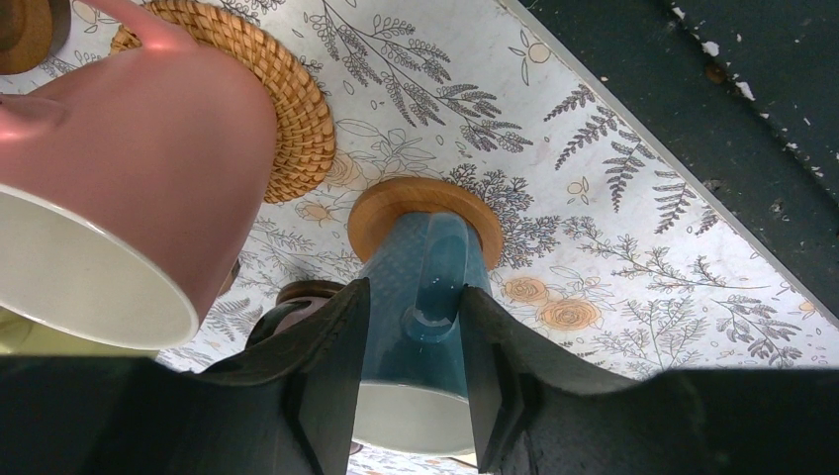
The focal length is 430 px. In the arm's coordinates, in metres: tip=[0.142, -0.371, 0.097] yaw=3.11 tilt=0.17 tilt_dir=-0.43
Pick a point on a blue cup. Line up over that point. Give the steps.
Blue cup: pixel (397, 297)
Where the gripper would land: (420, 270)
Offset right in the image ~ -0.009 m
Offset up in the image ~ -0.021 m
Image right, in the arm's axes = (cos(yaw), sin(yaw)) = (cos(3.11), sin(3.11)) = (-1.000, 0.032)
Image up, in the arm's axes = (-sin(yaw), cos(yaw)) = (-0.032, -1.000)
Move = offset right * image right + offset up * image up = -0.009 * (-1.000, 0.032) + (-0.021) * (-0.032, -1.000) = (0.010, 0.021) m
New position = tip + move = (0.142, -0.371) + (0.010, 0.021) = (0.152, -0.350) m
Distance to move = sqrt(0.010**2 + 0.021**2) = 0.023 m
Lined up already (within 0.02 m)? 0.023 >= 0.02, so no
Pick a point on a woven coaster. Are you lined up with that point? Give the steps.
Woven coaster: pixel (297, 109)
Where the gripper would land: (420, 270)
Offset right in the image ~ -0.068 m
Offset up in the image ~ 0.022 m
Image right, in the arm's axes = (cos(yaw), sin(yaw)) = (cos(3.11), sin(3.11)) = (-1.000, 0.032)
Image up, in the arm's axes = (-sin(yaw), cos(yaw)) = (-0.032, -1.000)
Move = offset right * image right + offset up * image up = -0.068 * (-1.000, 0.032) + 0.022 * (-0.032, -1.000) = (0.067, -0.024) m
New position = tip + move = (0.142, -0.371) + (0.067, -0.024) = (0.209, -0.395) m
Distance to move = sqrt(0.067**2 + (-0.024)**2) = 0.071 m
Lined up (within 0.02 m)? 0.071 >= 0.02, so no
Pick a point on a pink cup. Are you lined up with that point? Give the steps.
Pink cup: pixel (129, 168)
Where the gripper would land: (420, 270)
Offset right in the image ~ -0.078 m
Offset up in the image ~ 0.051 m
Image right, in the arm's axes = (cos(yaw), sin(yaw)) = (cos(3.11), sin(3.11)) = (-1.000, 0.032)
Image up, in the arm's axes = (-sin(yaw), cos(yaw)) = (-0.032, -1.000)
Move = offset right * image right + offset up * image up = -0.078 * (-1.000, 0.032) + 0.051 * (-0.032, -1.000) = (0.076, -0.053) m
New position = tip + move = (0.142, -0.371) + (0.076, -0.053) = (0.218, -0.424) m
Distance to move = sqrt(0.076**2 + (-0.053)**2) = 0.093 m
Lined up (within 0.02 m)? 0.093 >= 0.02, so no
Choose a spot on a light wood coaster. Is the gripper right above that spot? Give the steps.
Light wood coaster: pixel (475, 213)
Where the gripper would land: (420, 270)
Offset right in the image ~ 0.018 m
Offset up in the image ~ -0.032 m (measured parallel to the ground, though from here the point appears above the landing spot)
Image right, in the arm's axes = (cos(yaw), sin(yaw)) = (cos(3.11), sin(3.11)) = (-1.000, 0.032)
Image up, in the arm's axes = (-sin(yaw), cos(yaw)) = (-0.032, -1.000)
Move = offset right * image right + offset up * image up = 0.018 * (-1.000, 0.032) + (-0.032) * (-0.032, -1.000) = (-0.017, 0.033) m
New position = tip + move = (0.142, -0.371) + (-0.017, 0.033) = (0.125, -0.338) m
Distance to move = sqrt((-0.017)**2 + 0.033**2) = 0.037 m
Lined up (within 0.02 m)? 0.037 >= 0.02, so no
